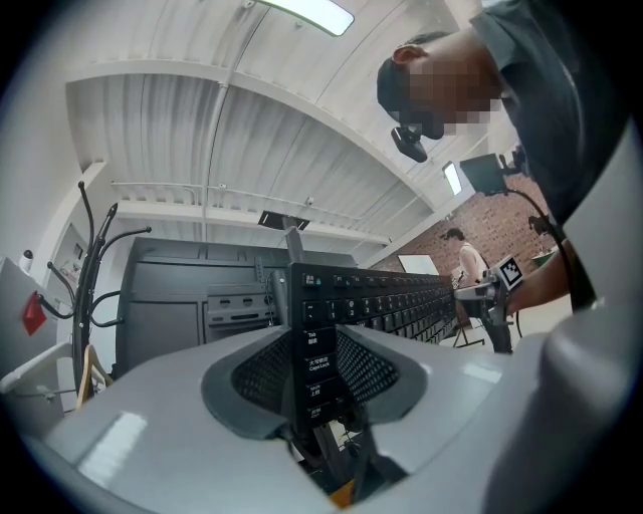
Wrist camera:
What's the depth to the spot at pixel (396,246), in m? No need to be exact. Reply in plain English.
From the viewpoint of this photo, the spot at pixel (396,246) is 4.0 m away.
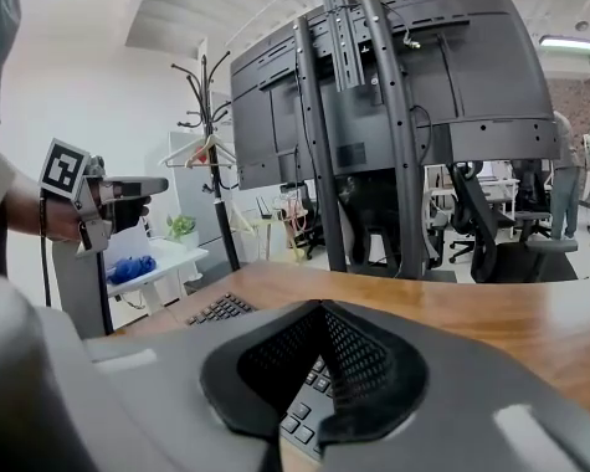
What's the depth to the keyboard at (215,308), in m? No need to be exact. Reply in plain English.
From the viewpoint of this photo, the keyboard at (215,308) is 0.4 m away.
